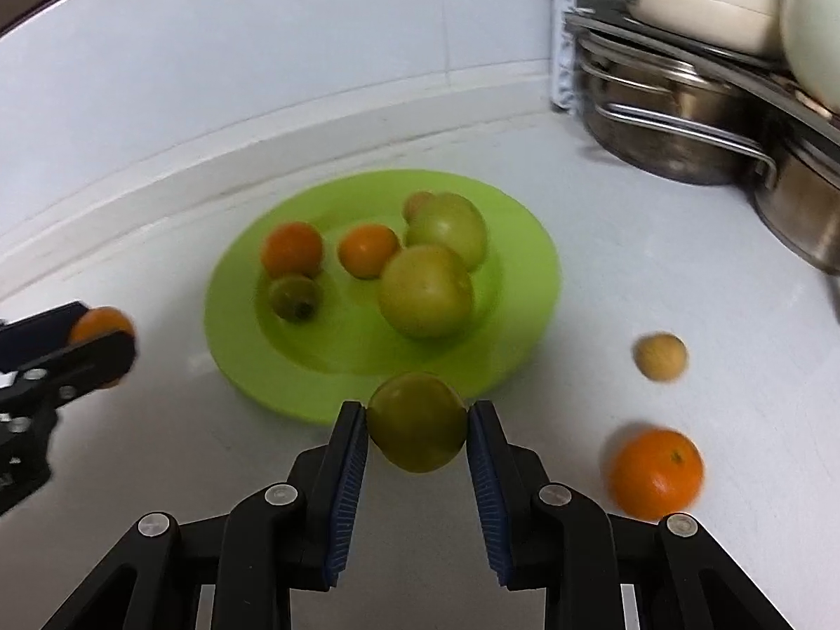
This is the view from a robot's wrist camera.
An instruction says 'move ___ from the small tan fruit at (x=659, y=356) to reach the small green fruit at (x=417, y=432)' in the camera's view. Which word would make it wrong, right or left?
right
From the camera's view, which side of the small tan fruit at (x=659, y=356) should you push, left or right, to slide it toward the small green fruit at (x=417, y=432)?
right
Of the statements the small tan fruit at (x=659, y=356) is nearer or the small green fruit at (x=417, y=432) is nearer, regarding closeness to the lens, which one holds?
the small green fruit is nearer
